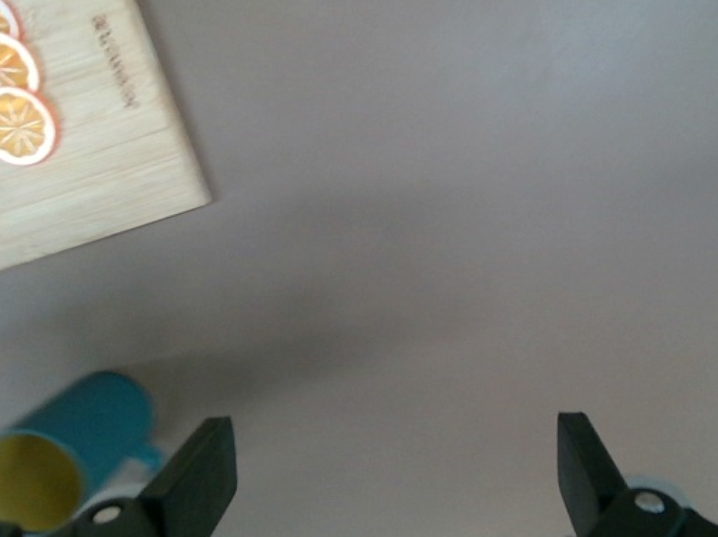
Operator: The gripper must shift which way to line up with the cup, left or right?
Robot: left
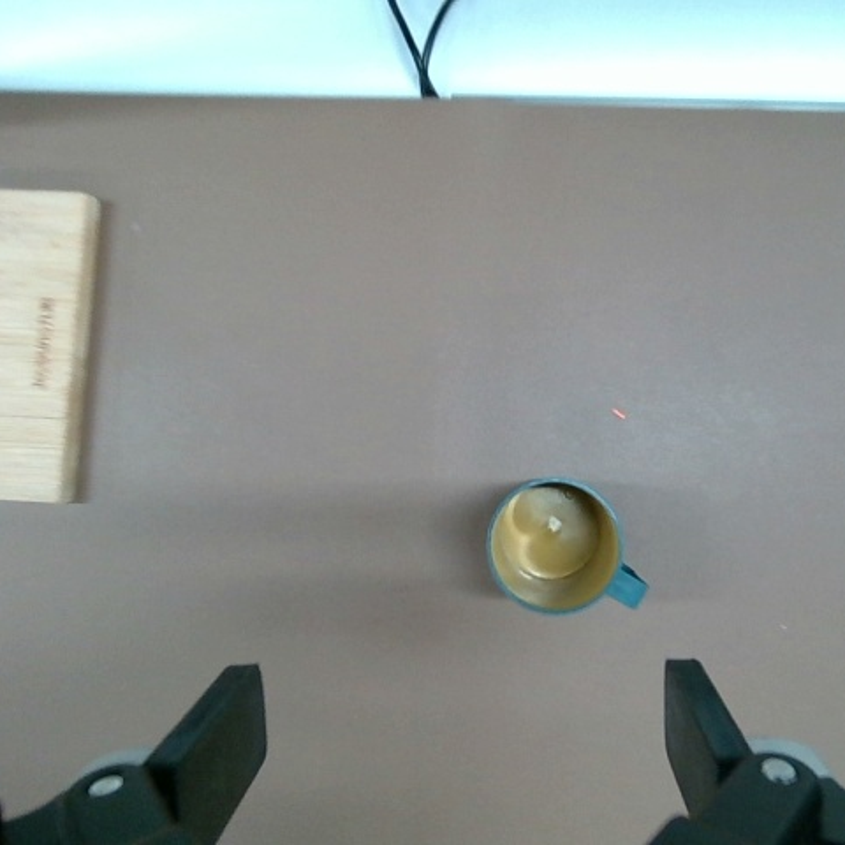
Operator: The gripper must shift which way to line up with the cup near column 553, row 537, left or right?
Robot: right
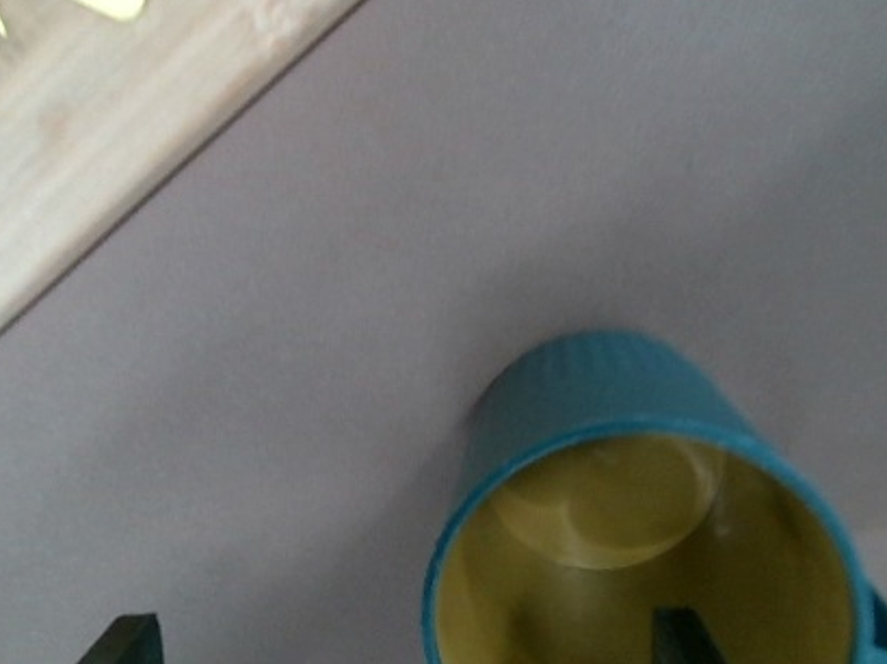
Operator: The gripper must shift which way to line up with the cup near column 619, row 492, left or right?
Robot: right
